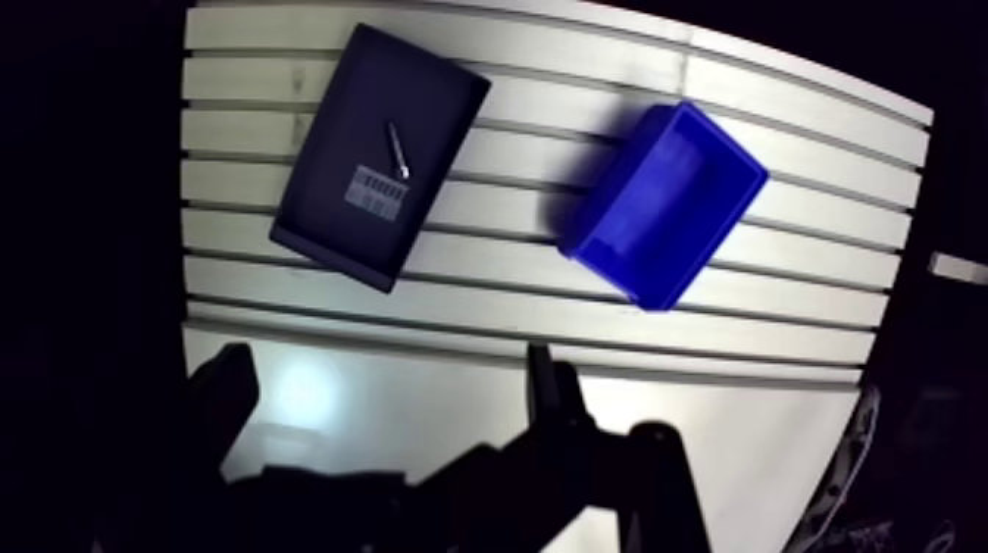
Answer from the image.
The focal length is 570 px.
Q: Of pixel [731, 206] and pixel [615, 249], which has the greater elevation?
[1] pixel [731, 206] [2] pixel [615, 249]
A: [1] pixel [731, 206]
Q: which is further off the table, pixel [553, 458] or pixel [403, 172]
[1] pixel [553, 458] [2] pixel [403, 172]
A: [1] pixel [553, 458]
